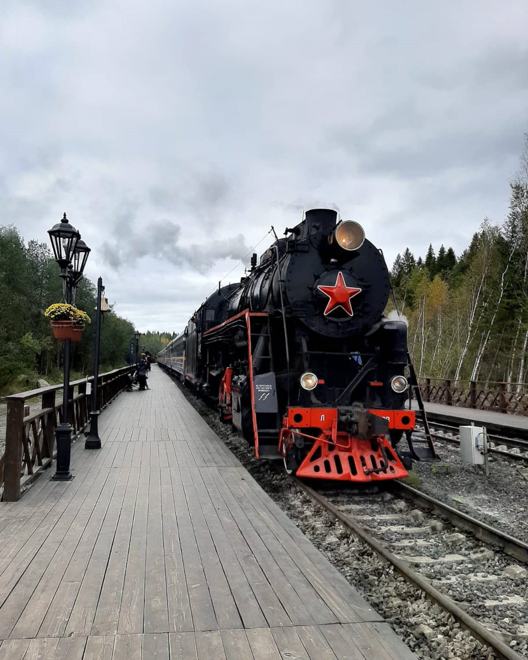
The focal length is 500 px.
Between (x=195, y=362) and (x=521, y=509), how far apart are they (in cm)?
1060

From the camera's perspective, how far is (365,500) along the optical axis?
5566mm

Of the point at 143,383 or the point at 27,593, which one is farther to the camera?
the point at 143,383

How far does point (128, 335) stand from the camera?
73.4 metres

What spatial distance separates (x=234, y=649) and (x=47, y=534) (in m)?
2.12

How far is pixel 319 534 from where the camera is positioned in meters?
4.52

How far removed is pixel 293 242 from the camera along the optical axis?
6328 millimetres

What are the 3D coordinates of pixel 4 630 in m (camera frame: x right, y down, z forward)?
(-1.24, 1.44, 2.39)

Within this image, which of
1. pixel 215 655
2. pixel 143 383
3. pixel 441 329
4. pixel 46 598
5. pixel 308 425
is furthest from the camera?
pixel 441 329

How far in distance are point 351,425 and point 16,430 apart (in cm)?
343

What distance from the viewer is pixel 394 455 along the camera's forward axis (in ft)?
18.9

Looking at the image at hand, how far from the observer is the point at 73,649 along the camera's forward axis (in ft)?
7.35

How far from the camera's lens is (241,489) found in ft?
17.4

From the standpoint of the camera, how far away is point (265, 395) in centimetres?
628

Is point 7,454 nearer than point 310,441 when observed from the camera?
Yes

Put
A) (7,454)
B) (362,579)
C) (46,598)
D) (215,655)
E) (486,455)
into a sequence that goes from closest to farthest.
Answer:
(215,655)
(46,598)
(362,579)
(7,454)
(486,455)

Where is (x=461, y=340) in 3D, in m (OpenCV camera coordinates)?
(11.72, 0.64, 29.62)

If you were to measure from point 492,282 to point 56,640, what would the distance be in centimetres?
2495

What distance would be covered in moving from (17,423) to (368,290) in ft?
14.3

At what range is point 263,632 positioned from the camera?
8.01ft

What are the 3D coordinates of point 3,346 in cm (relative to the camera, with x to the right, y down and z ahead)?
(-1104, 71, 2114)

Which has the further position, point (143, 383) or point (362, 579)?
point (143, 383)

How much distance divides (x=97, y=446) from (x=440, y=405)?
40.6 feet
